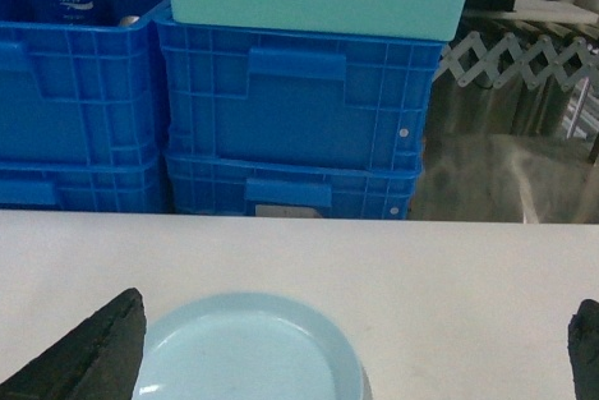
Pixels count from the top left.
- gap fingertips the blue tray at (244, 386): 32 centimetres
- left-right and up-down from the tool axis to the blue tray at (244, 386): left by 6 centimetres and down by 25 centimetres
